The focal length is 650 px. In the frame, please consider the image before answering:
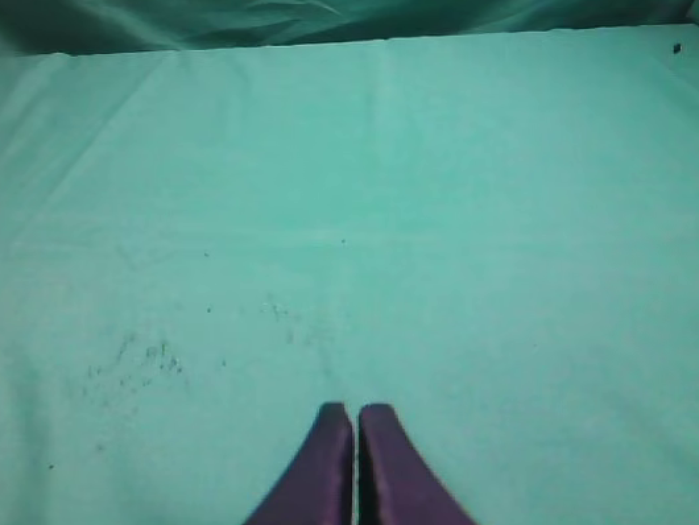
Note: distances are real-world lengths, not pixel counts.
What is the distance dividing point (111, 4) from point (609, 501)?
697 mm

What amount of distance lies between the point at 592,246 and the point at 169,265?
0.248 meters

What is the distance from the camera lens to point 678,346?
303 mm

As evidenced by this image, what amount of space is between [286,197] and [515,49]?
0.295m

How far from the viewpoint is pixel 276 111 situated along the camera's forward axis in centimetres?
55.2

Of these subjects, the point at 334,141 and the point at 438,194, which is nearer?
the point at 438,194

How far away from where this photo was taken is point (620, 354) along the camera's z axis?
0.303 metres

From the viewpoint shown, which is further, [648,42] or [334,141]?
[648,42]

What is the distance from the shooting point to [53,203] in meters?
0.465

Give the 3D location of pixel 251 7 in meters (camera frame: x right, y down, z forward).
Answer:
(-0.104, -0.272, 0.691)

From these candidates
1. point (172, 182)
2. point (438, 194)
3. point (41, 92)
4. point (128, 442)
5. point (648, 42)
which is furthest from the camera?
point (41, 92)

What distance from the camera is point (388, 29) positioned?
67.9 cm

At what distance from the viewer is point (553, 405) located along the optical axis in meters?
0.283

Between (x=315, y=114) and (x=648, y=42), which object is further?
(x=648, y=42)

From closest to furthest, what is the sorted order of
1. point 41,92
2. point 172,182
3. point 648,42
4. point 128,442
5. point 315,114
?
1. point 128,442
2. point 172,182
3. point 315,114
4. point 648,42
5. point 41,92

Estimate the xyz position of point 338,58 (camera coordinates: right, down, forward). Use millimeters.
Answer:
(-11, -199, 631)

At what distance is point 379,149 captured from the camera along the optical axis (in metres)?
0.480

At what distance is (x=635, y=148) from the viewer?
44.5cm

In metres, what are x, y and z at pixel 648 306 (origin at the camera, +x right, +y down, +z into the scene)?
(0.150, 0.022, 0.325)

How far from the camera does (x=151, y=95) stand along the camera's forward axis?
60.6cm

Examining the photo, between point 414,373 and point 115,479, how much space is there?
13.8 cm

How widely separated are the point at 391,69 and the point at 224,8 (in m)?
0.221

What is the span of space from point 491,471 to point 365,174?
246 millimetres
